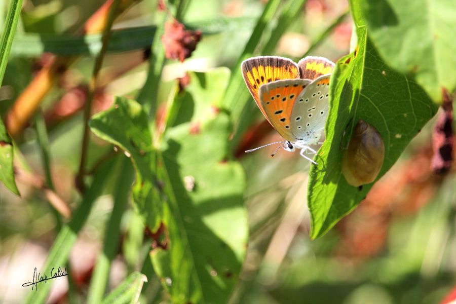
the snail shell at (363, 155) width, estimated: 0.7 cm
the snail shell at (363, 155) span: 1.1 cm
Euclidean the butterfly at (291, 97)–the snail shell at (363, 155): 1.8 cm
